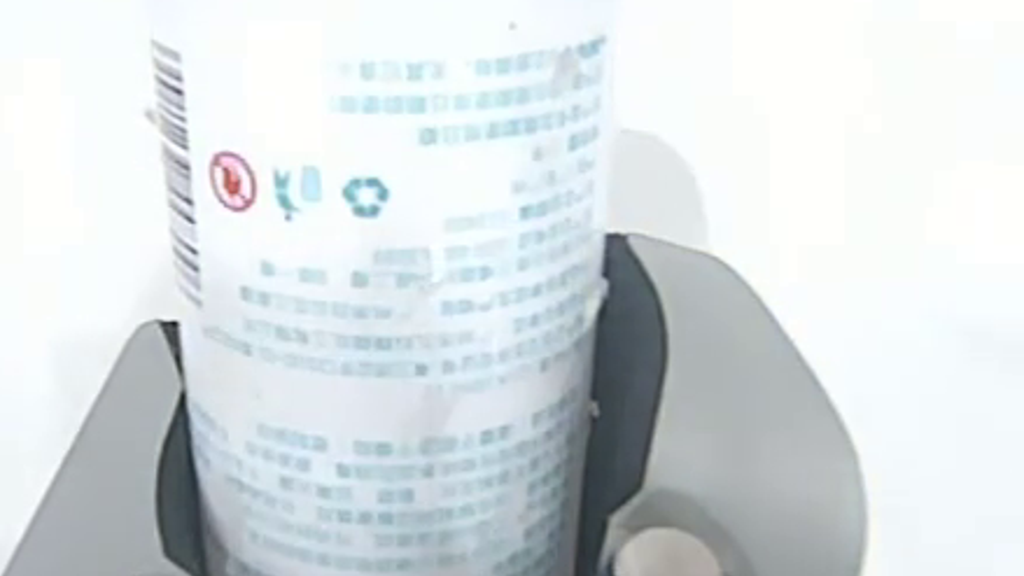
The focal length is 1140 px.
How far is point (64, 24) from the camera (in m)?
0.138
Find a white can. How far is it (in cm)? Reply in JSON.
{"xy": [383, 38], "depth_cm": 8.0}
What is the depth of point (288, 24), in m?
0.079
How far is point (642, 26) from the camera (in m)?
0.131
